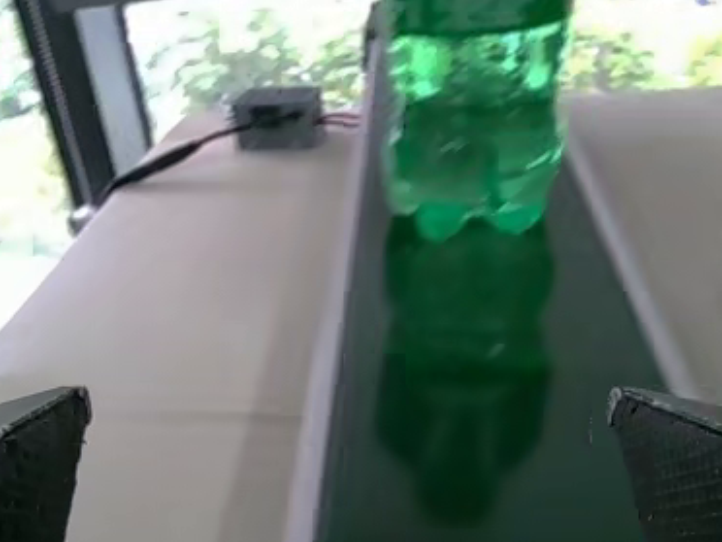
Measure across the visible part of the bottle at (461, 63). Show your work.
Physical span ~ 6.0 cm
Endpoints: (389, 63), (561, 63)
Span in pixels = 561 - 389 = 172 px
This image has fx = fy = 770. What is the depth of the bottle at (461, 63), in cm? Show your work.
Depth = focal length * physical span / span in pixels = 770 * 6.0 / 172 = 26.9 cm
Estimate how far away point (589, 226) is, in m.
0.272
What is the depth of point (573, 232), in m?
0.270
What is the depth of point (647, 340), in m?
0.216
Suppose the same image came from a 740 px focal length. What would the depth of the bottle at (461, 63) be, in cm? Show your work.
Depth = focal length * physical span / span in pixels = 740 * 6.0 / 172 = 25.8 cm
